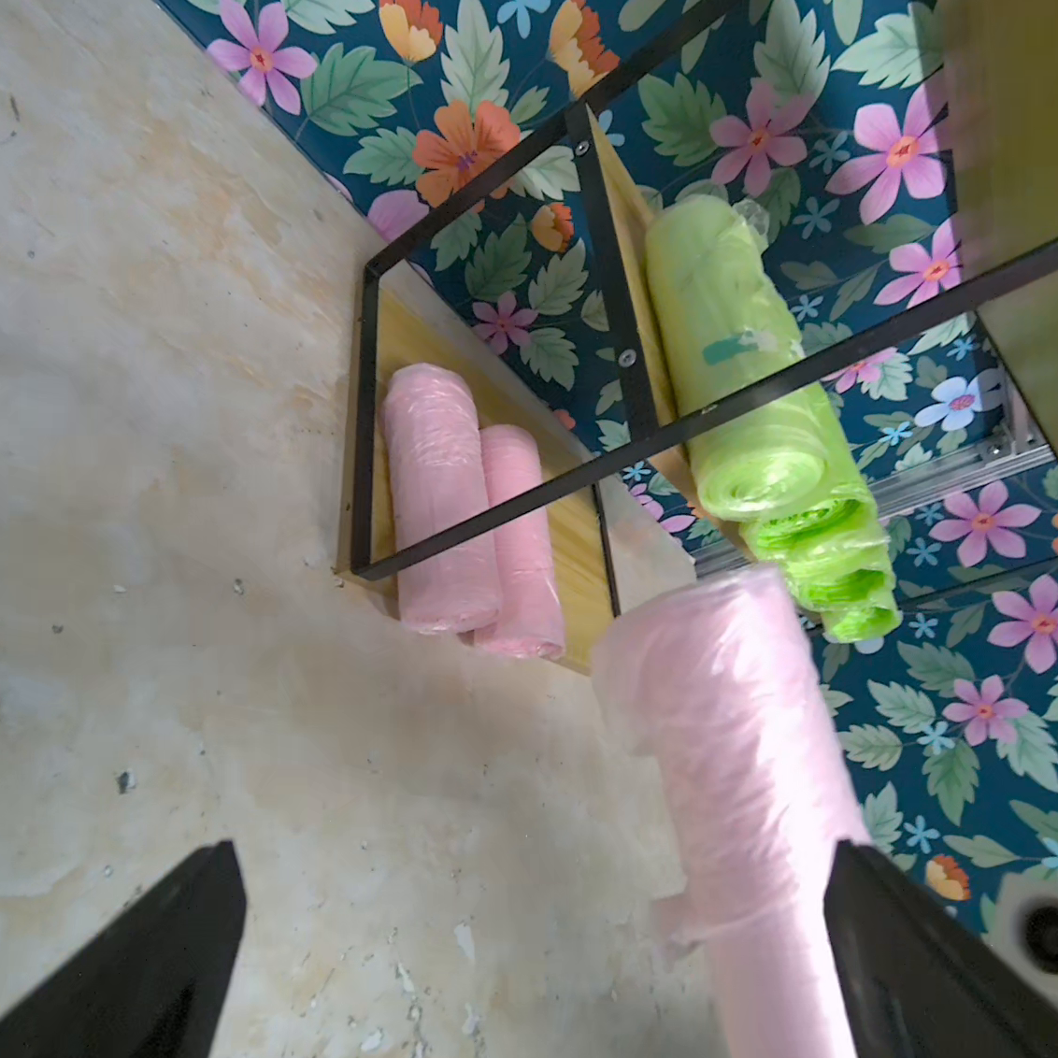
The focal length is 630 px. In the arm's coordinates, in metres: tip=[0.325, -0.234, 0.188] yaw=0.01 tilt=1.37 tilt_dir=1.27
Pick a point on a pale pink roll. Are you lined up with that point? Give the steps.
Pale pink roll: pixel (523, 632)
Going straight down, the gripper lands at: (4, 981)
Error right in the image ~ 0.153 m
Error up in the image ~ 0.163 m
Image right, in the arm's axes = (cos(yaw), sin(yaw)) = (cos(0.01), sin(0.01)) = (1.000, 0.010)
Image up, in the arm's axes = (-sin(yaw), cos(yaw)) = (-0.010, 1.000)
Move = error right * image right + error up * image up = 0.153 * (1.000, 0.010) + 0.163 * (-0.010, 1.000) = (0.151, 0.165) m
Target = tip + move = (0.325, -0.234) + (0.151, 0.165) = (0.476, -0.069) m
Distance to move = sqrt(0.151**2 + 0.165**2) = 0.224 m
Lined up (within 0.02 m)? 0.224 >= 0.02, so no
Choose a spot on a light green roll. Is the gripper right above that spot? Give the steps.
Light green roll: pixel (729, 328)
Going straight down, the gripper lands at: (4, 981)
Error right in the image ~ 0.071 m
Error up in the image ~ 0.198 m
Image right, in the arm's axes = (cos(yaw), sin(yaw)) = (cos(0.01), sin(0.01)) = (1.000, 0.010)
Image up, in the arm's axes = (-sin(yaw), cos(yaw)) = (-0.010, 1.000)
Move = error right * image right + error up * image up = 0.071 * (1.000, 0.010) + 0.198 * (-0.010, 1.000) = (0.069, 0.199) m
Target = tip + move = (0.325, -0.234) + (0.069, 0.199) = (0.394, -0.035) m
Distance to move = sqrt(0.069**2 + 0.199**2) = 0.211 m
Lined up (within 0.02 m)? 0.211 >= 0.02, so no
